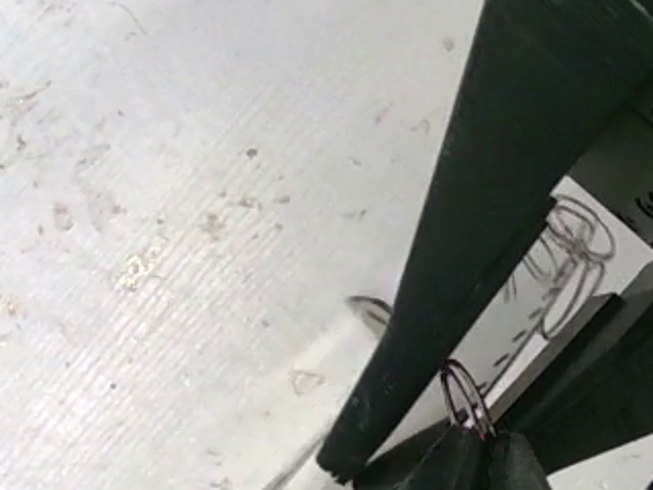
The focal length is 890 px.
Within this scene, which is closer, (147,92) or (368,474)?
(368,474)

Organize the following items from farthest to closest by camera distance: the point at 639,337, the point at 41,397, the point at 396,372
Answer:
1. the point at 41,397
2. the point at 396,372
3. the point at 639,337

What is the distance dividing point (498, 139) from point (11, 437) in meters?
0.298

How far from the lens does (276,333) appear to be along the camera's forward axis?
372 millimetres

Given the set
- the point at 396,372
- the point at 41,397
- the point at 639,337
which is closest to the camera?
the point at 639,337

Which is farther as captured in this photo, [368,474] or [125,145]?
[125,145]

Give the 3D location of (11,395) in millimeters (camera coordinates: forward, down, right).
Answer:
(369, 59, -119)

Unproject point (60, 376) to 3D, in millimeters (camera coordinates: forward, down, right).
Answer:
(370, 53, -101)

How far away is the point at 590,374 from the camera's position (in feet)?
0.439

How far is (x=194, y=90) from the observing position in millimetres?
382

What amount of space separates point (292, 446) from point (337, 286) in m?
0.068

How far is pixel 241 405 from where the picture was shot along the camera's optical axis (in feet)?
1.211

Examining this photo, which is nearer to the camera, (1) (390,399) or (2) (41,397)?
(1) (390,399)

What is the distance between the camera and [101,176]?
0.378m

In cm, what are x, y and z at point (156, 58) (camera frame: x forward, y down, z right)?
(38.3, -7.3, -6.4)

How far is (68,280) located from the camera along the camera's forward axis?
14.72 inches

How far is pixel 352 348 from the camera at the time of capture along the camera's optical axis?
372 millimetres

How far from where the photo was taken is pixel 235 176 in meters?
0.379

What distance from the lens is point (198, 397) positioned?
36.9 cm

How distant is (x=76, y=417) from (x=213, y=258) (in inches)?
3.21

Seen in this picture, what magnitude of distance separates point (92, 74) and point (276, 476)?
17.5cm

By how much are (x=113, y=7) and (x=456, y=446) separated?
0.987 ft
